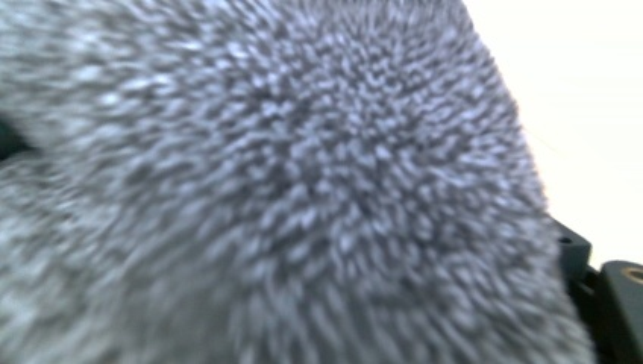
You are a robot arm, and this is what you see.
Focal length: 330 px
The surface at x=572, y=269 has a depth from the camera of 7.0 centimetres.
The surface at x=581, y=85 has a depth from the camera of 14.0 centimetres.
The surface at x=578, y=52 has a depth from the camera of 15.0 centimetres.
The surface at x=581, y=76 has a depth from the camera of 14.2 centimetres.
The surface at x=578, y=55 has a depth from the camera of 14.9 centimetres.
